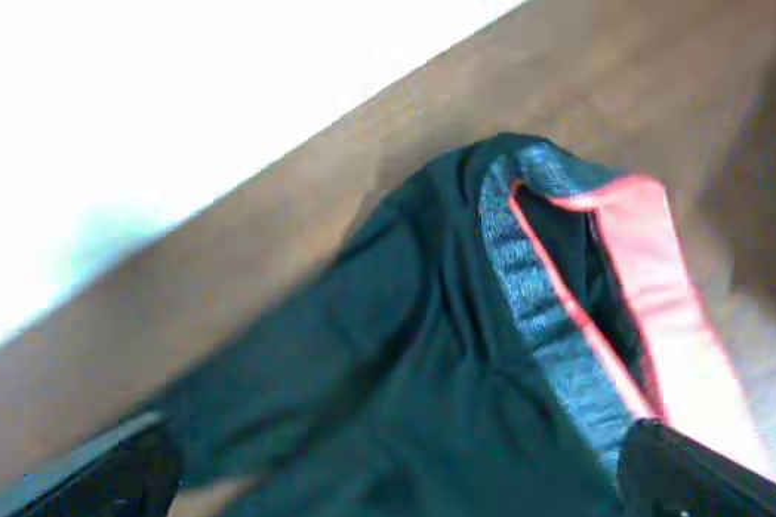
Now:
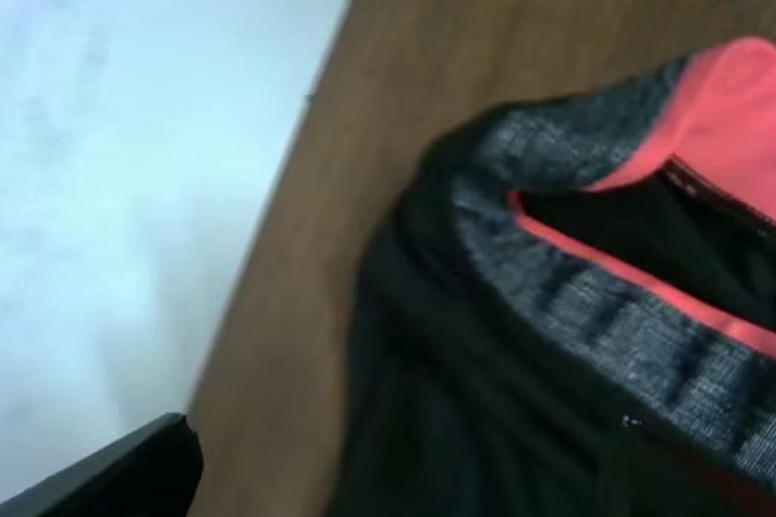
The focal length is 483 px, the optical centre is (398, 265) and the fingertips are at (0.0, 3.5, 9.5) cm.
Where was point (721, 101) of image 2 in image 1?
[632, 202]
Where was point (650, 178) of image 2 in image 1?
[580, 212]
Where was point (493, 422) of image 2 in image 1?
[439, 282]
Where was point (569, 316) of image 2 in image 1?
[504, 255]
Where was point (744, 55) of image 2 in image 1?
[652, 190]
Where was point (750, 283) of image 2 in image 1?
[589, 288]
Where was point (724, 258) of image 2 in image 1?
[586, 272]
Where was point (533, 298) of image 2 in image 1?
[494, 237]
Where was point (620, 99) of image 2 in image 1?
[591, 171]
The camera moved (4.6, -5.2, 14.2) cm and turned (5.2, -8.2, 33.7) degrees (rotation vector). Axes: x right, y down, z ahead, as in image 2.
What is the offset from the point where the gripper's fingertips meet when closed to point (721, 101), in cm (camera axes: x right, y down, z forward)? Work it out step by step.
Same point in image 1: (632, 202)
Lens distortion: small
With the camera's turn undone = (632, 202) rotated by (-5.2, 8.2, -33.7) degrees = (646, 95)
Disparity in x = 646 - 721 = -75 px
Pixels from centre = 646 - 398 = 248 px
Depth = (focal length * move right - pixels from centre * move ahead) / disparity = (483 * 4.6 - 248 * 14.2) / (-75) = (2221.8 - 3521.6) / (-75) = -1299.8 / (-75) = 17.3 cm
Right of the camera ≈ 11.8 cm
Down from the camera ≈ -5.9 cm
Offset = (right, down, depth) - fingertips = (11.8, -5.9, 17.3) - (0.0, 3.5, 9.5) = (11.8, -9.4, 7.8) cm
Is that point where the fingertips would close? no
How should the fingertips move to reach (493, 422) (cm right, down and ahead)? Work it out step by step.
Same point in image 1: (439, 282)
Lens distortion: small
With the camera's turn undone = (439, 282) rotated by (-5.2, 8.2, -33.7) degrees = (522, 278)
Disparity in y = 278 - 422 = -144 px
Pixels from centre = 278 - 265 = 13 px
Depth = (focal length * move down - pixels from centre * move ahead) / disparity = (483 * (-5.2) - 13 * 14.2) / (-144) = (-2511.6 - 184.6) / (-144) = -2696.2 / (-144) = 18.7 cm
Right of the camera = (x - centre x) * depth / focal length = (493 - 398) * 18.7 / 483 = 3.7 cm
Down from the camera = (y - centre y) * depth / focal length = (422 - 265) * 18.7 / 483 = 6.1 cm
Offset = (right, down, depth) - fingertips = (3.7, 6.1, 18.7) - (0.0, 3.5, 9.5) = (3.7, 2.6, 9.2) cm
Is that point where the fingertips would close? no
